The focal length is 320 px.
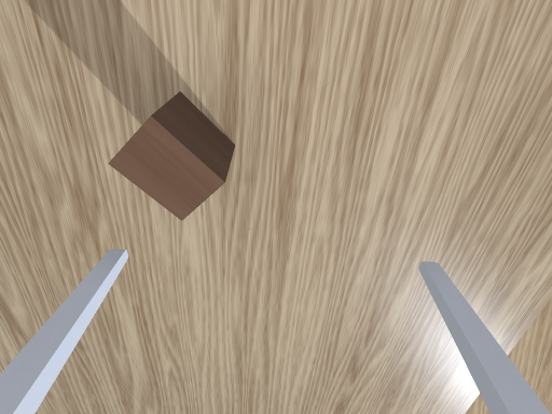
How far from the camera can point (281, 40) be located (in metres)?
0.123

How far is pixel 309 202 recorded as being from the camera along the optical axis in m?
0.161

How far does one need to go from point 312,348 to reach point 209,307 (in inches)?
3.13

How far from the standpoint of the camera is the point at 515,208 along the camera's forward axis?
0.165 meters

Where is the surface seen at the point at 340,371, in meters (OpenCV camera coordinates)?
(0.048, 0.123, 0.237)

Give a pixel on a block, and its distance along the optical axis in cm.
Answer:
(177,156), 10.7 cm

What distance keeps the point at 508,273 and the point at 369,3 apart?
170mm

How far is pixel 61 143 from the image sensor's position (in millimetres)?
143

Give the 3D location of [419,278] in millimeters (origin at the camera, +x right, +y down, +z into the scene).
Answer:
(86, 43, 190)

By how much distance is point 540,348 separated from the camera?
0.747 feet

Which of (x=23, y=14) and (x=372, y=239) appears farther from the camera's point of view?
(x=372, y=239)

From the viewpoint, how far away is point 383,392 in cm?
25.3

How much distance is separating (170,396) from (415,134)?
0.843ft

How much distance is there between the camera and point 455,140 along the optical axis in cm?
14.6

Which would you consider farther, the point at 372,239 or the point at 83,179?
the point at 372,239

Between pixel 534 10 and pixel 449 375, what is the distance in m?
0.239

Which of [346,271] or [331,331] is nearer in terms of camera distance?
[346,271]

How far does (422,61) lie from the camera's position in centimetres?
12.8
